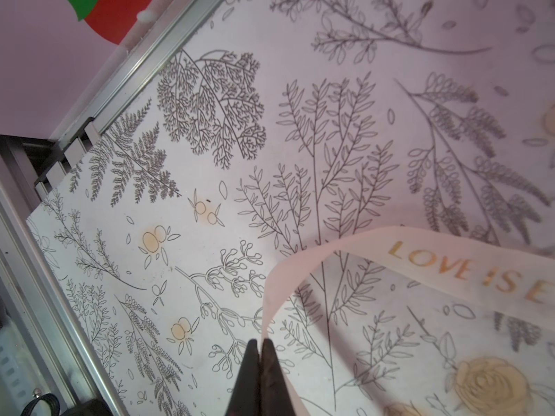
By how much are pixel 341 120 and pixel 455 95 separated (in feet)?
0.138

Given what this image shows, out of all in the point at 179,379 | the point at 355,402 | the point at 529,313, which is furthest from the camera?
the point at 179,379

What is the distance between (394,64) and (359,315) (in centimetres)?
10.6

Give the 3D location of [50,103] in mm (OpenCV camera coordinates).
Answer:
(-184, -80, 177)

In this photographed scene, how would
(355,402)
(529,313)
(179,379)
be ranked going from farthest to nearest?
(179,379), (355,402), (529,313)

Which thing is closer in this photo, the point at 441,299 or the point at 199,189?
the point at 441,299

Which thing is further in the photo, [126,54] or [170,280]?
[126,54]

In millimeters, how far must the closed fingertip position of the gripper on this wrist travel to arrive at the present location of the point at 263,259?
44

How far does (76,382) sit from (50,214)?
132mm

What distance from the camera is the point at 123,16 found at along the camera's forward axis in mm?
156

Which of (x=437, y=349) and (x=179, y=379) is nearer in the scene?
(x=437, y=349)

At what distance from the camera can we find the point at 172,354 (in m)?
0.148

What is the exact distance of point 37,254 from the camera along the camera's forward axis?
16.9cm

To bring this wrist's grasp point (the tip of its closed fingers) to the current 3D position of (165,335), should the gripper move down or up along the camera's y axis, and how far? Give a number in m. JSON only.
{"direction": "down", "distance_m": 0.025}

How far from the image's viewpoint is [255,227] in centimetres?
12.4

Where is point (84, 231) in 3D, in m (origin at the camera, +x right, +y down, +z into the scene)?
(-0.137, 0.015, 0.154)

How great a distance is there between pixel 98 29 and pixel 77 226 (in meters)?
0.128

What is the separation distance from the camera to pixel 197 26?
0.122 m

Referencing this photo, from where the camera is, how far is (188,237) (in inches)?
5.29

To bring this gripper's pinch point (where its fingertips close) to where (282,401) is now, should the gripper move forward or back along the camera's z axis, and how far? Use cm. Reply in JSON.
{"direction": "back", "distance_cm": 3.1}

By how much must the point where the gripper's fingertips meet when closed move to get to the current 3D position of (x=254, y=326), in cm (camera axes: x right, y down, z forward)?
(-0.6, 0.9, 3.9)

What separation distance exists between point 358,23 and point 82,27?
0.174m

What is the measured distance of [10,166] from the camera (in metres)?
0.175

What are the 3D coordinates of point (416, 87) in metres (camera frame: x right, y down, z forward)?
(0.055, -0.045, 0.101)

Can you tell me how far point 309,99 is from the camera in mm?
110

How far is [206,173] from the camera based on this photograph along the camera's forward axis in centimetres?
12.7

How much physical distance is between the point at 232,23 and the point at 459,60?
9.8cm
